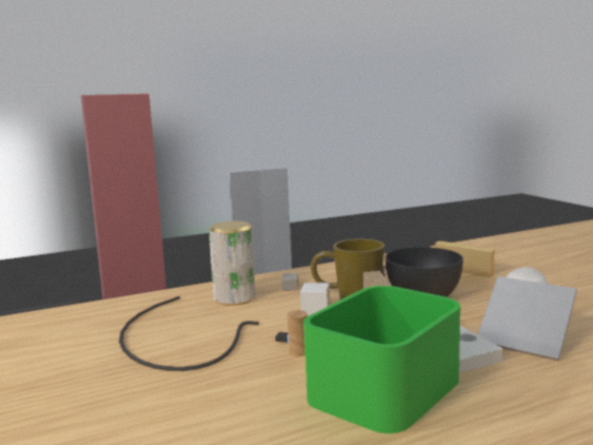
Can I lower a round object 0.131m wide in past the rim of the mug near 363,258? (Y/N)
N
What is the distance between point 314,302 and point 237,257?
0.140m
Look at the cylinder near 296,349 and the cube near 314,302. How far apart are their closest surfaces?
0.110m
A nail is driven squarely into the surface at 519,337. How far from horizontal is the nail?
50 degrees
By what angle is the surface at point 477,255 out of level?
89 degrees
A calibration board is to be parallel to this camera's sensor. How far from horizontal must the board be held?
77 degrees
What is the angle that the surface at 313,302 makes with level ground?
90 degrees
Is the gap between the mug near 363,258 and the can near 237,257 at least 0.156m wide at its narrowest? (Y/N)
N
